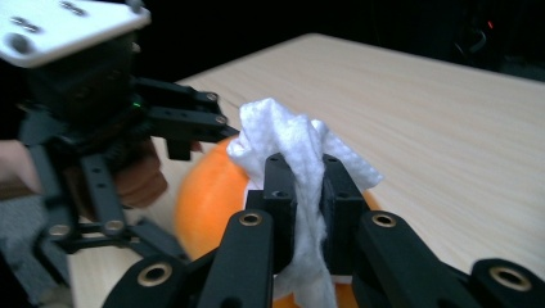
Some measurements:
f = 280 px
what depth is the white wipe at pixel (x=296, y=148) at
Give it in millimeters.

About 96 mm.

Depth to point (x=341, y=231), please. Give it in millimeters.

Point (x=341, y=231) sits about 75 mm away.

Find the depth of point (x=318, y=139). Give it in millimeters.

It's 102 mm away.

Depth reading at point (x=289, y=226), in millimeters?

Estimated at 74 mm.

